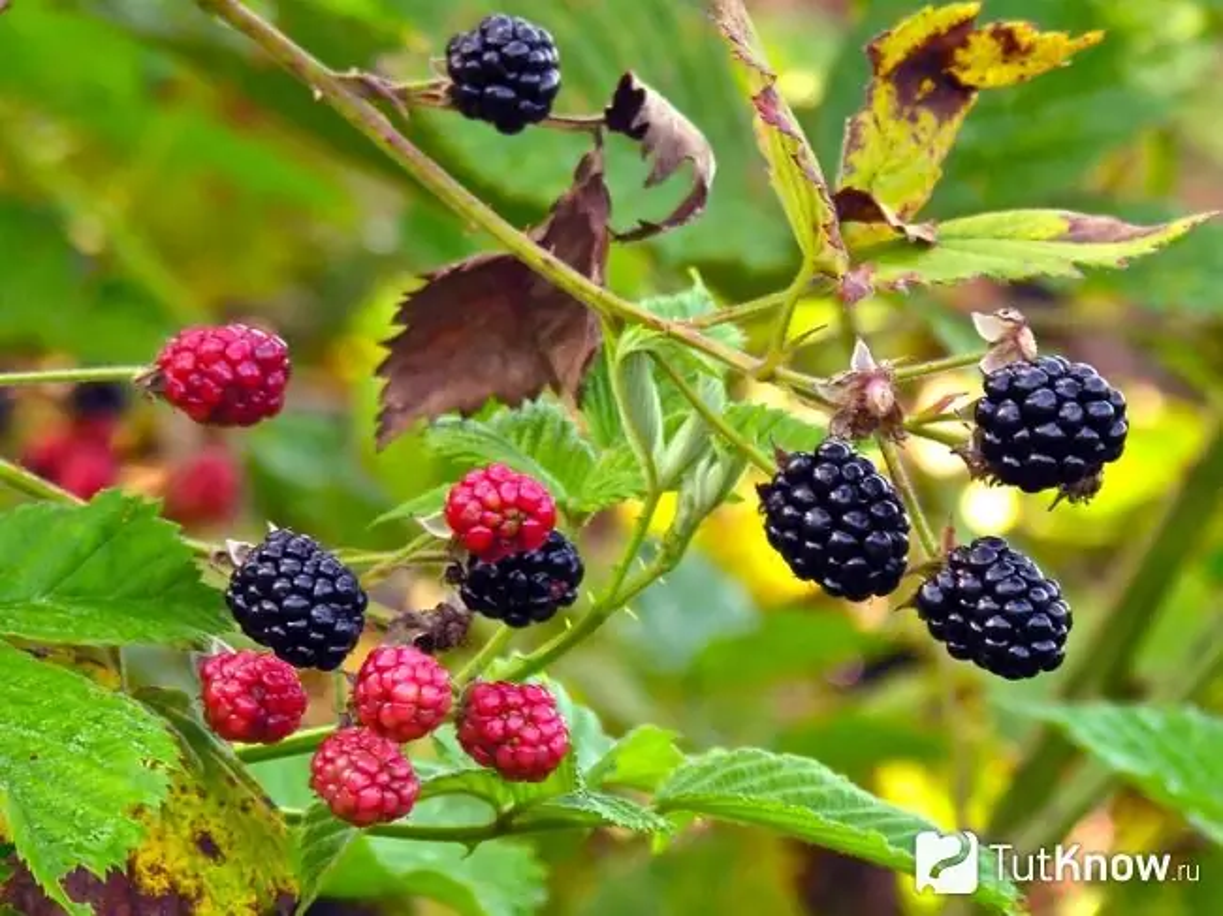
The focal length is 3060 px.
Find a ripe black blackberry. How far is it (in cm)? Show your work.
Location: (836, 521)
Endpoints: (785, 458), (892, 591)
Size in the image = √((892 - 785)² + (591 - 458)²) = 171 px
Real size ≈ 2.1 cm
Distance = focal length × real size / size in the image = 3060 × 2.1 / 171 = 37.6 cm
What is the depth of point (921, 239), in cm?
38.5
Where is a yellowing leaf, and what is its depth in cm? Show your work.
Location: (1020, 249)
Endpoints: (862, 268), (1212, 215)
Size in the image = √((1212 - 862)² + (268 - 215)²) = 354 px
Real size ≈ 4.5 cm
Distance = focal length × real size / size in the image = 3060 × 4.5 / 354 = 38.9 cm
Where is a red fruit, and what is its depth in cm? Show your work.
Location: (224, 375)
Endpoints: (157, 373), (288, 377)
Size in the image = √((288 - 157)² + (377 - 373)²) = 131 px
Real size ≈ 1.7 cm
Distance = focal length × real size / size in the image = 3060 × 1.7 / 131 = 39.7 cm
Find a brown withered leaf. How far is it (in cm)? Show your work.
Location: (499, 322)
Endpoints: (379, 435), (608, 217)
Size in the image = √((608 - 379)² + (435 - 217)²) = 316 px
Real size ≈ 4.3 cm
Distance = focal length × real size / size in the image = 3060 × 4.3 / 316 = 41.6 cm
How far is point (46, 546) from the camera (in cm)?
39.1
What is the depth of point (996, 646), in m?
0.371
